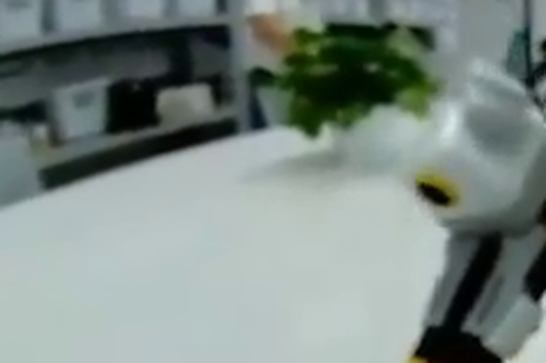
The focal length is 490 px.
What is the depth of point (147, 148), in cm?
283.4
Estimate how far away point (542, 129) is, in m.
0.233
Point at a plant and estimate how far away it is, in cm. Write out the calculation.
Pixel: (340, 76)
Opposite edges: (278, 89), (418, 60)
Apparent size = sqrt((418 - 278)**2 + (89 - 60)**2) = 143 px
Actual size ~ 29.1 cm
Depth = focal length * actual size / apparent size = 490 * 29.1 / 143 = 99.7 cm
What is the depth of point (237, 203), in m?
0.836
